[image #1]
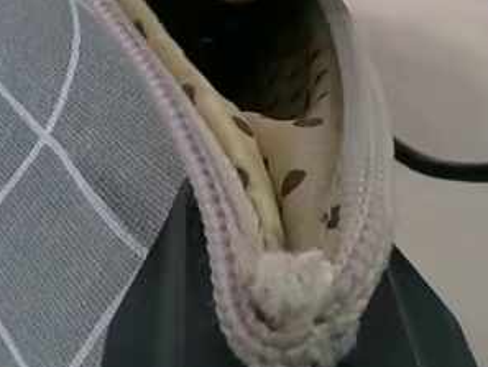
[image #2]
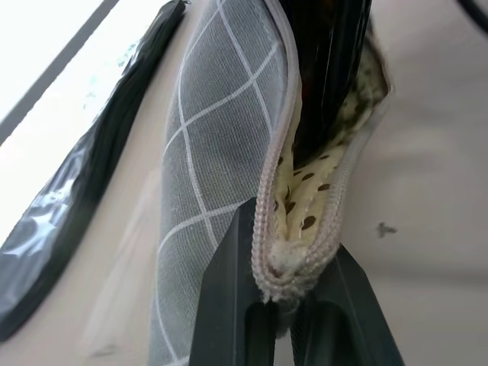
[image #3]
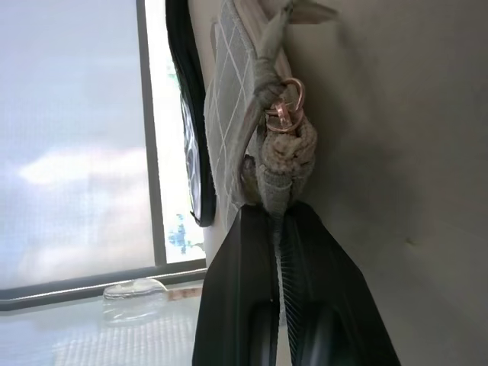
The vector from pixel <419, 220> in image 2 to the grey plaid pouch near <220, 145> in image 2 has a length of 8.9 cm.
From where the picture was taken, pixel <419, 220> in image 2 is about 12.5 cm away.
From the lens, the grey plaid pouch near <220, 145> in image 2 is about 11.0 cm away.
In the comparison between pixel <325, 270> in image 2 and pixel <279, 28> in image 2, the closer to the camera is pixel <325, 270> in image 2.
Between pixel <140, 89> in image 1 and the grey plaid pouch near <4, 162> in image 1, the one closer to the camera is pixel <140, 89> in image 1.
